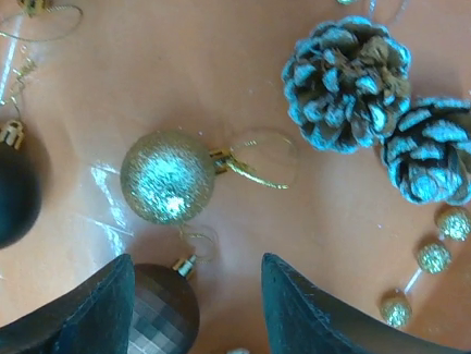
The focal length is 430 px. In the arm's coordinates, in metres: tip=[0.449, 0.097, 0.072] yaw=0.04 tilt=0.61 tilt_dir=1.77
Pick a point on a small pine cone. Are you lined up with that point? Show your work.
Small pine cone: at (346, 73)
Going straight down, the gripper lands at: (209, 221)
Offset right in the picture ≈ 0.049 m
Offset up in the picture ≈ 0.064 m
Picture right, in the arm's axes = (cos(yaw), sin(yaw)) = (cos(0.04), sin(0.04)) = (0.999, 0.040)
Picture up, in the arm's axes = (-sin(yaw), cos(yaw)) = (-0.040, 0.999)
Move = offset right × picture right + offset up × picture up = 0.049 × (0.999, 0.040) + 0.064 × (-0.040, 0.999) = (0.046, 0.066) m
Goal = tip + move = (0.449, 0.097) + (0.046, 0.066) = (0.495, 0.163) m
Distance to move = √(0.046² + 0.066²) = 0.080 m
Lined up (within 0.02 m)? 0.080 ≥ 0.02, so no
